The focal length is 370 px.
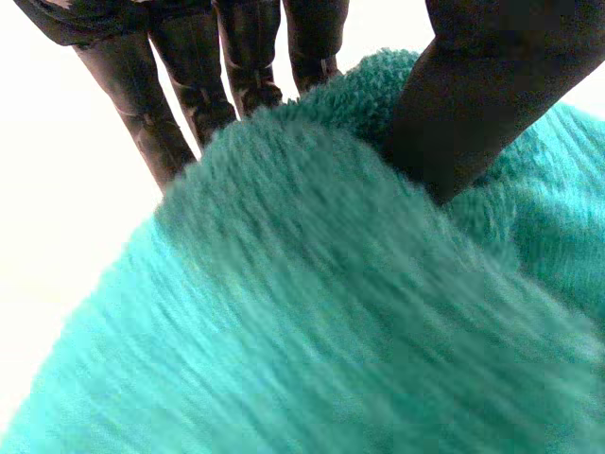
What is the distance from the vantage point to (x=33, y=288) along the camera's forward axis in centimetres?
46.5

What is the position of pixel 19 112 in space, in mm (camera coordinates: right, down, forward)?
(-335, -139, 434)

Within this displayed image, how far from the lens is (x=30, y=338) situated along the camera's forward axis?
1.396 ft

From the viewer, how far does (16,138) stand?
1.432 feet

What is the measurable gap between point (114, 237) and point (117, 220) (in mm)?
23

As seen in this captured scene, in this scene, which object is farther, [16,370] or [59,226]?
[59,226]

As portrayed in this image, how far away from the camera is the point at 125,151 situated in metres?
0.480

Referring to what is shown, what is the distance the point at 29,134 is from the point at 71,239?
13.4 cm

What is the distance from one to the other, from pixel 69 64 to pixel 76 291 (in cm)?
28.4

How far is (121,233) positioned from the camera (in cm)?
49.3

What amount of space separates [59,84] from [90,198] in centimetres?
14.0

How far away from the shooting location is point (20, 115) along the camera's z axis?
43.5 cm

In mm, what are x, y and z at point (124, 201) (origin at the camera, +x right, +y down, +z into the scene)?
(-237, -37, 489)

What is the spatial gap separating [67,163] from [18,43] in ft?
0.459

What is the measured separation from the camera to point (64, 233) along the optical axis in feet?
1.537

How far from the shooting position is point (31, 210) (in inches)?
17.79

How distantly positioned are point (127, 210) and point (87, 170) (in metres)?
0.068

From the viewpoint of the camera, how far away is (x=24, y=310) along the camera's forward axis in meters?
0.445

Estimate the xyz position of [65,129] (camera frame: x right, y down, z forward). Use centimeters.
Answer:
(-29.3, -12.5, 45.3)

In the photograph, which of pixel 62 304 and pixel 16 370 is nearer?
pixel 16 370
